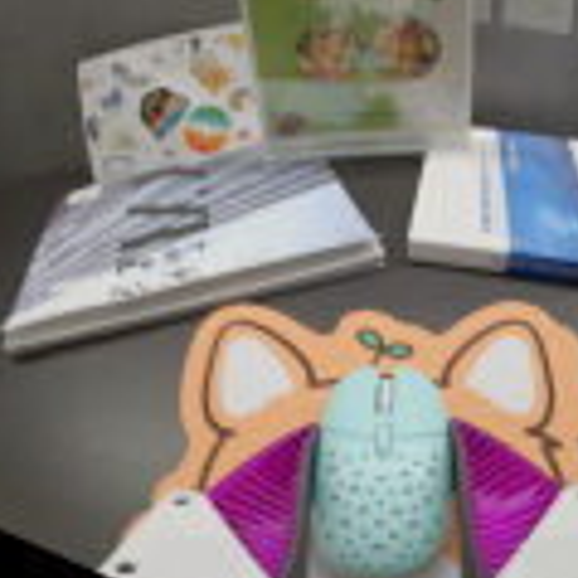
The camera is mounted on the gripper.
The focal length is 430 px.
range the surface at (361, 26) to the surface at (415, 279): 23.4 cm
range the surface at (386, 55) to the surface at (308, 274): 22.1 cm
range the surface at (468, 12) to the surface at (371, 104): 13.1 cm
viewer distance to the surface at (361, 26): 32.6 cm
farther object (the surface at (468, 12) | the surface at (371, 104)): The surface at (371, 104)
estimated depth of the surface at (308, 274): 28.8 cm
